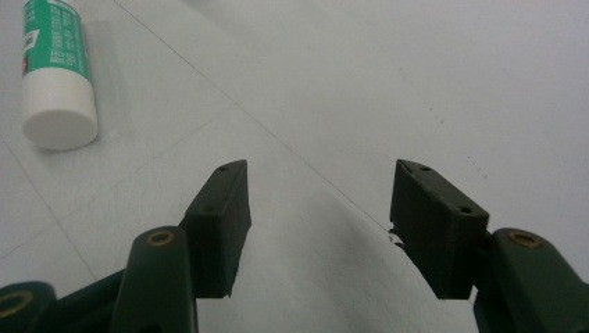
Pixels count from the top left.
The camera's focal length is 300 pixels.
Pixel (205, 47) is 0.0 in above the tabletop.
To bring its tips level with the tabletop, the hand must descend 0.8 in.
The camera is 4.7 in above the tabletop.
